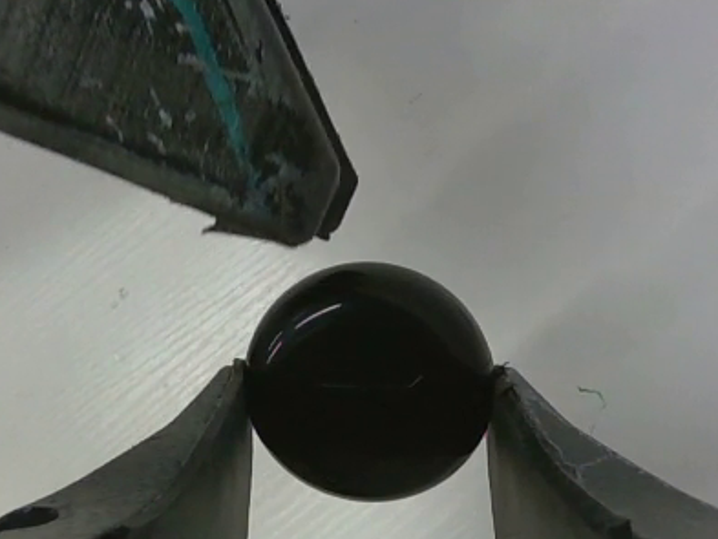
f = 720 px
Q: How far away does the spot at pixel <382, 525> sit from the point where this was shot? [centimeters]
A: 24.6 cm
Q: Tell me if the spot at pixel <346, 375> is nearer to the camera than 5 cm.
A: nope
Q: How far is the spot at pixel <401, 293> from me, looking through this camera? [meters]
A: 0.129 m
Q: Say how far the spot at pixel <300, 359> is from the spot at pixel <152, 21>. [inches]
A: 2.6 in
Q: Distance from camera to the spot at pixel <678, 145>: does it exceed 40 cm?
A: nope
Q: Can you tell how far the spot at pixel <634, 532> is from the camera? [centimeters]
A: 6.4 cm
